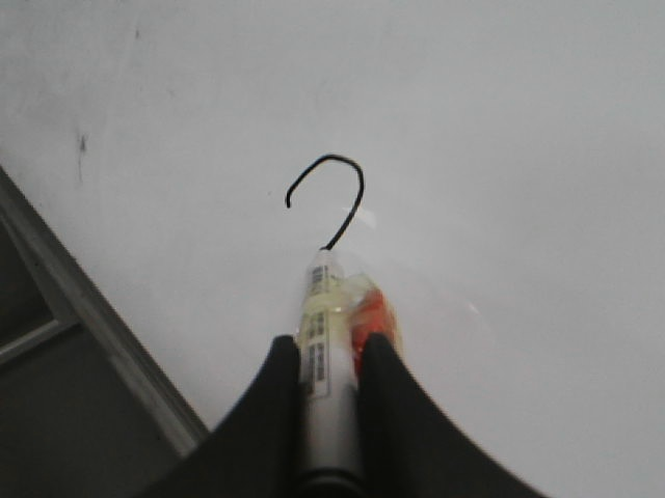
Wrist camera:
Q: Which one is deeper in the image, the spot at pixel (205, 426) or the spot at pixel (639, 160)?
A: the spot at pixel (205, 426)
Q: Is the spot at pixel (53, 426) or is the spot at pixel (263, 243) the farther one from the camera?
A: the spot at pixel (53, 426)
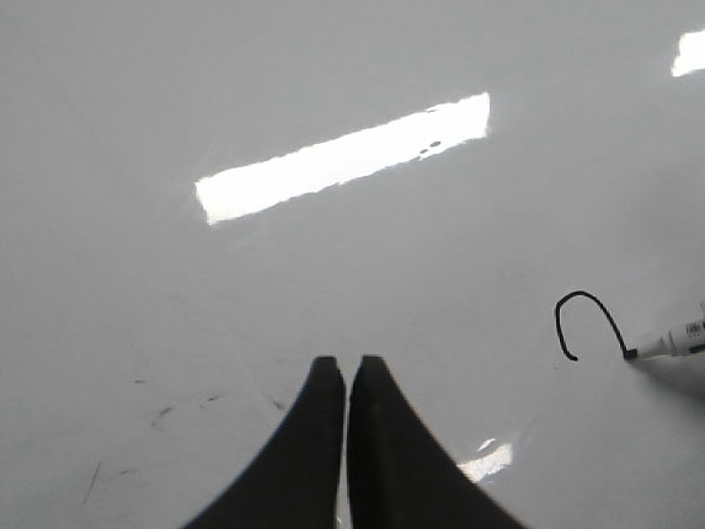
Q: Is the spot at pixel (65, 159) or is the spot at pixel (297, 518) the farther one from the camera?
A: the spot at pixel (65, 159)
